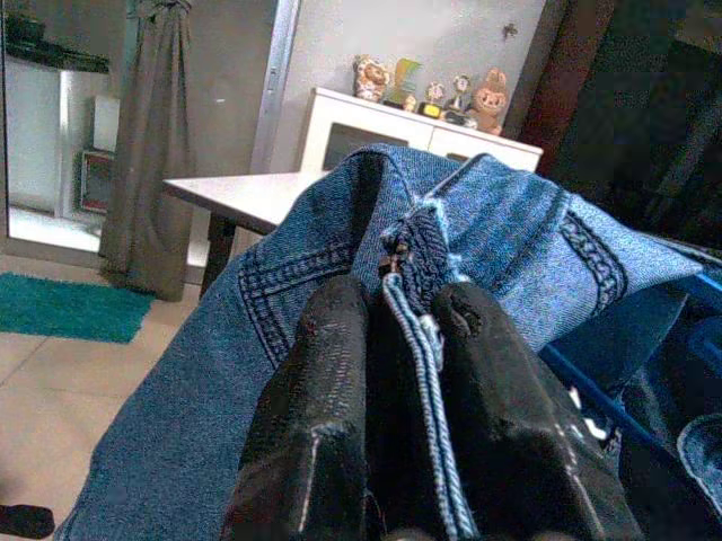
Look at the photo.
> Give me the depth of the surface at (382, 253). Reply in plain English.
10.1 centimetres or so.
> which is nearer, the surface at (175, 187) or the surface at (305, 195)
Reply in plain English.
Going with the surface at (305, 195).
> How far is the surface at (434, 495) from the surface at (175, 187)? Reply in plain English.
Straight line: 65.7 centimetres.
> How do the surface at (434, 495) and the surface at (258, 362) compare, which is closer to the camera? Reply in plain English.
I'd say the surface at (434, 495).
> What is the depth value of the surface at (257, 318)? Reply in plain English.
It's roughly 12.6 centimetres from the lens.
> What's the distance from my viewpoint to the surface at (281, 233)? Reply in plain English.
Depth: 13.3 centimetres.
